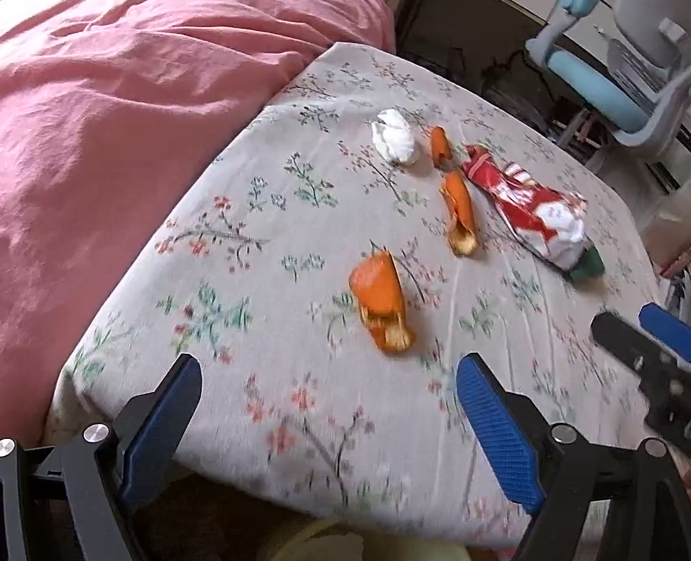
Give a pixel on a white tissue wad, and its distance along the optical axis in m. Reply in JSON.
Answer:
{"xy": [395, 143], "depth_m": 0.271}

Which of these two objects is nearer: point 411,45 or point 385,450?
point 385,450

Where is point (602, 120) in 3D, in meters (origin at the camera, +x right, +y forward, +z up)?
(0.631, 0.654, 0.375)

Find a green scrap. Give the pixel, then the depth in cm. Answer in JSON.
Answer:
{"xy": [586, 264], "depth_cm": 26.2}

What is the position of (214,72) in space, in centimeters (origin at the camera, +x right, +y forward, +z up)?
(-10.0, 23.4, 15.9)

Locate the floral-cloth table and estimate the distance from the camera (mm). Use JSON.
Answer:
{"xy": [271, 409], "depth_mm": 141}

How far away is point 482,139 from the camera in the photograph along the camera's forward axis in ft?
1.21

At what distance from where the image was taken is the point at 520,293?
24.1 centimetres

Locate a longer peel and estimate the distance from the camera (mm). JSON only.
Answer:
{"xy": [459, 214], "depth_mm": 245}

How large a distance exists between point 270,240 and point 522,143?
0.38 m

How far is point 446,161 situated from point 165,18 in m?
0.30

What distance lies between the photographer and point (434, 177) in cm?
28.6

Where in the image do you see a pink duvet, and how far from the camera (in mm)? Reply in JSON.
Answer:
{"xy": [35, 143], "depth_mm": 138}

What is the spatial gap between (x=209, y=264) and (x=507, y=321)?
0.599 feet

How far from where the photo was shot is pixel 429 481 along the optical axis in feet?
0.47

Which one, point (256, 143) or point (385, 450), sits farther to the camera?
point (256, 143)

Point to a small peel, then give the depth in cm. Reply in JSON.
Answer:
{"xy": [440, 146], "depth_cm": 29.3}

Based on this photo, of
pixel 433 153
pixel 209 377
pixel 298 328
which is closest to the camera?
pixel 209 377

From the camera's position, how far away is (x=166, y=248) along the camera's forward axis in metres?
0.16

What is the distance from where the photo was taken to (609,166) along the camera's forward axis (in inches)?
37.52

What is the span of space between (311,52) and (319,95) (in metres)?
0.09

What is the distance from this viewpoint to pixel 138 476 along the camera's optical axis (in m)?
0.06

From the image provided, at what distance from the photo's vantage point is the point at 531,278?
25.6 centimetres
